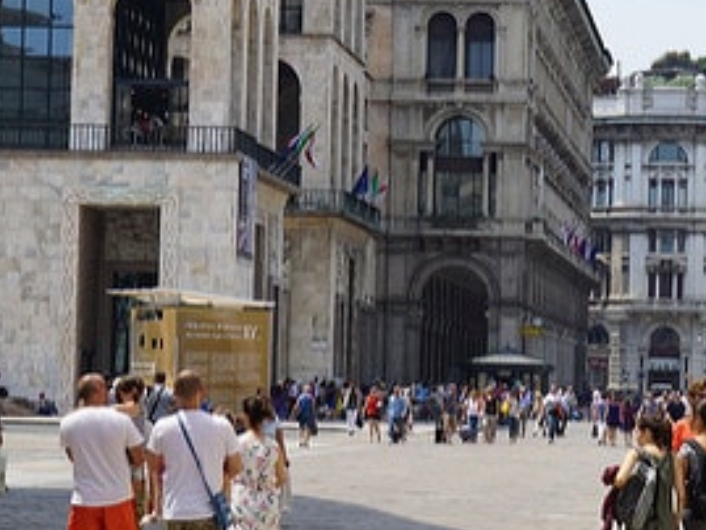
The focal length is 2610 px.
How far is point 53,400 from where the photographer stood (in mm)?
66596

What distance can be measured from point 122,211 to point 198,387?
5347cm

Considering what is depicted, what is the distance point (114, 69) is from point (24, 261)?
5476 mm

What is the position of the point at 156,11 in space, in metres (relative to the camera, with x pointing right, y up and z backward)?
(-5.37, 6.93, -72.03)

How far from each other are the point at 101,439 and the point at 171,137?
52.2 meters

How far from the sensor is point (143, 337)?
4900 centimetres

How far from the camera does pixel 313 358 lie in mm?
79698

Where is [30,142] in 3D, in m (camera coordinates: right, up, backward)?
(-8.14, 3.08, -66.77)

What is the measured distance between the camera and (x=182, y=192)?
66.0 meters

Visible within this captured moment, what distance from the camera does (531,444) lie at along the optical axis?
67.9 m

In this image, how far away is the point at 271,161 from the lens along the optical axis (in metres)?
72.4

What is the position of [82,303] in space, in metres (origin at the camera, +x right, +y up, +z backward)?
(-6.89, -0.97, -67.43)

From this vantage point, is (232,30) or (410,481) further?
(232,30)

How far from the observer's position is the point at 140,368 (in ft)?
164

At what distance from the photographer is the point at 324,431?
72.0m

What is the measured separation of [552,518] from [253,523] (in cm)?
1511

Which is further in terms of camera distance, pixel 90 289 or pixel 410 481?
pixel 90 289

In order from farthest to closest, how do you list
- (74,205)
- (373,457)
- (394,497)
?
1. (74,205)
2. (373,457)
3. (394,497)

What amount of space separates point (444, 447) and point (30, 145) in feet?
44.2

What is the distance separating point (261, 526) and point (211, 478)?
103 centimetres

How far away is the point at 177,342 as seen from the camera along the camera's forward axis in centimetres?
4786

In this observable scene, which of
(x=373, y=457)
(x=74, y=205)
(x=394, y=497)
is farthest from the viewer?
(x=74, y=205)

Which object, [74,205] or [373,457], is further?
[74,205]
